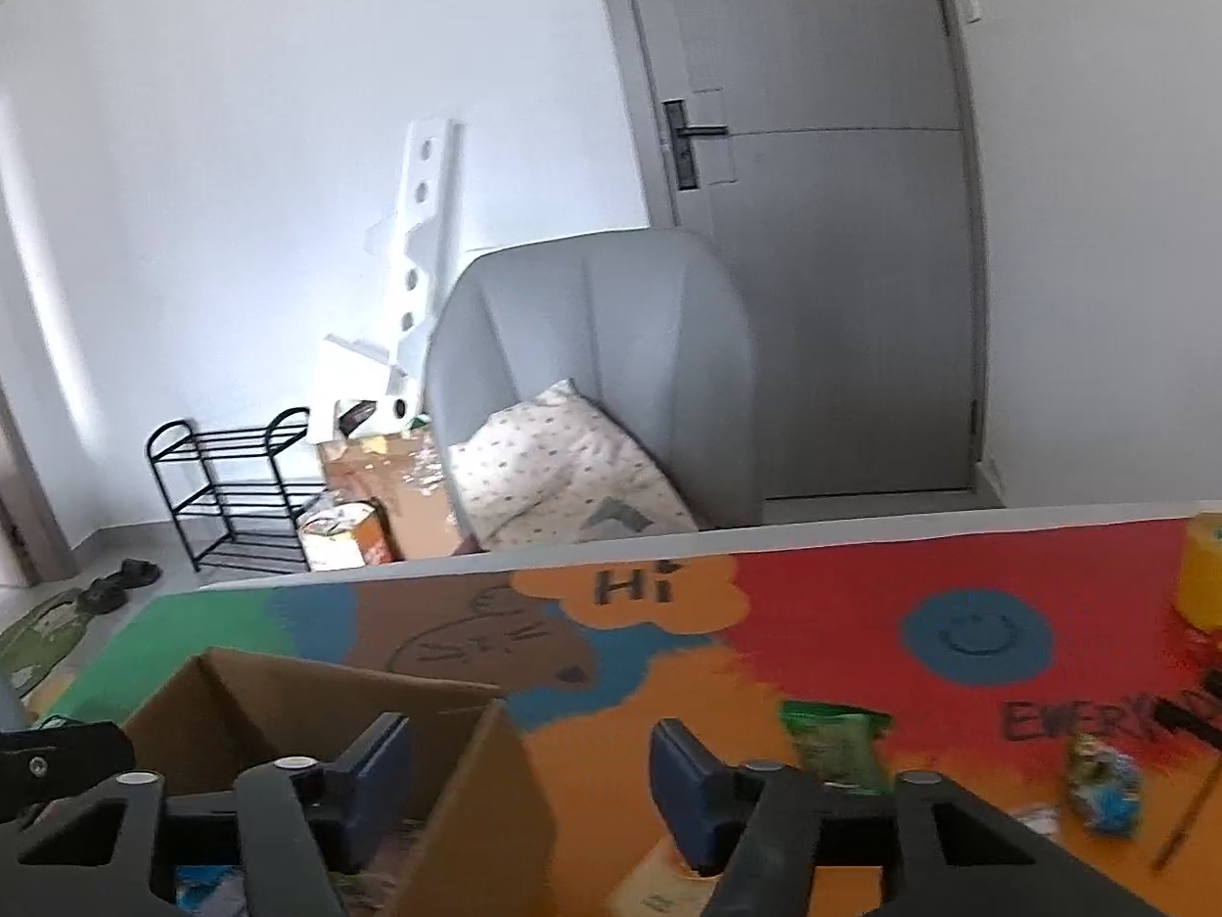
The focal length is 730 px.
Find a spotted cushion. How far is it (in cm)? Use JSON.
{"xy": [564, 479], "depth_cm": 96.9}
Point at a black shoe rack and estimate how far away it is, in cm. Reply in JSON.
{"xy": [231, 488], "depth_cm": 239.2}
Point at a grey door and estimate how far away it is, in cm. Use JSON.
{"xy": [818, 205], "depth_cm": 155.7}
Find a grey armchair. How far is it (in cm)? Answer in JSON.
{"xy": [603, 342], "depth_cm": 101.7}
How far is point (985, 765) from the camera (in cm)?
28.1
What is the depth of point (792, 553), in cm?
47.1
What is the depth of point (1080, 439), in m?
1.13
